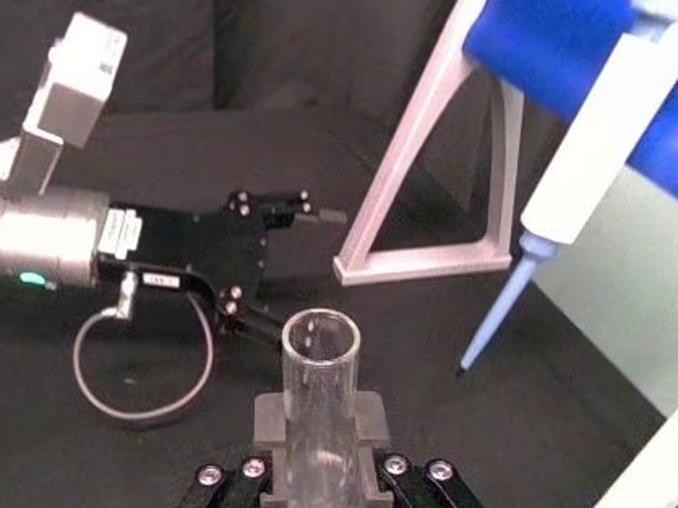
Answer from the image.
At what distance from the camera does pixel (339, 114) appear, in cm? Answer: 82.3 cm.
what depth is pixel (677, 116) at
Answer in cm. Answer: It's 30.6 cm away.
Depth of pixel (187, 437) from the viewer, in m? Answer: Depth: 0.398 m.
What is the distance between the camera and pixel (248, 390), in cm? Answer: Somewhere near 43.5 cm.
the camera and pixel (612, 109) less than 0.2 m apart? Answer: No
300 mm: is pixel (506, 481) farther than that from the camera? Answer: Yes
